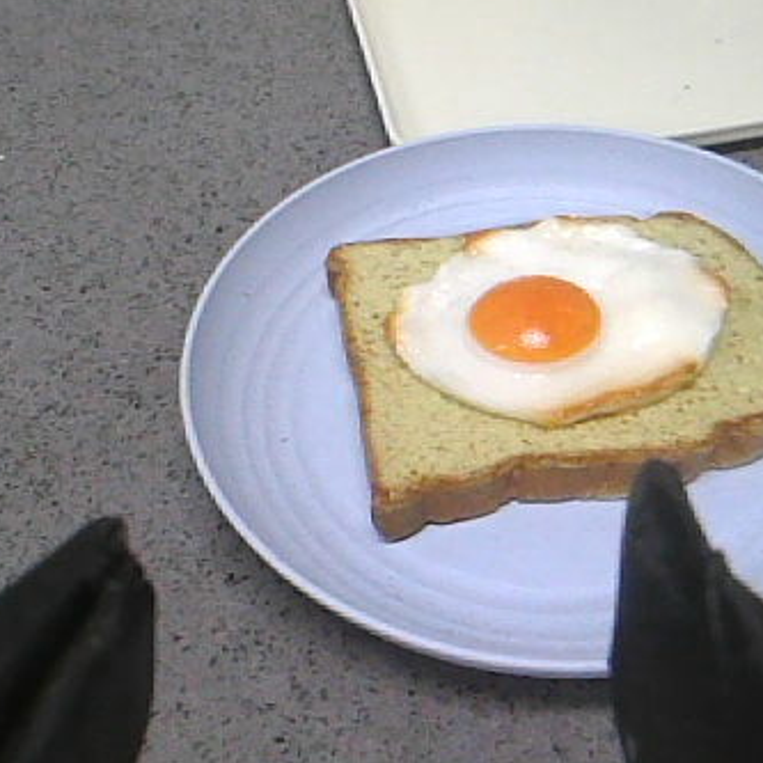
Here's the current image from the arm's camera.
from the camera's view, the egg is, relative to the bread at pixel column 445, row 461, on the right.
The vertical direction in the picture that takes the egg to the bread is down.
